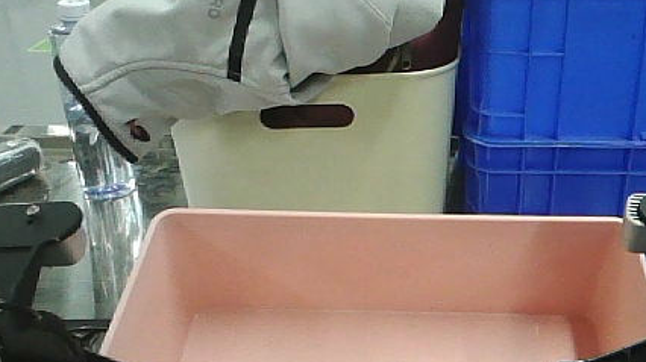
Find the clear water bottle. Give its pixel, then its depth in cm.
(100, 159), 87.4 cm
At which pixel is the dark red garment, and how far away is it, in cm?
(440, 49), 63.8 cm
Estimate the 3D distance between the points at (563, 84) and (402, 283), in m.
0.22
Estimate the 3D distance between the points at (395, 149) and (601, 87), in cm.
18.1
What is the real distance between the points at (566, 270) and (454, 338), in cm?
9.6
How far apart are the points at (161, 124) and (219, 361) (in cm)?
18.2
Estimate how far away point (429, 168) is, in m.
0.66
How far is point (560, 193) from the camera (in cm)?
67.1
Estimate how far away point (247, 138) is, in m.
0.62
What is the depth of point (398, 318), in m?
0.56
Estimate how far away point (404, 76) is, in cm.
60.9
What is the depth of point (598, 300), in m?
0.55
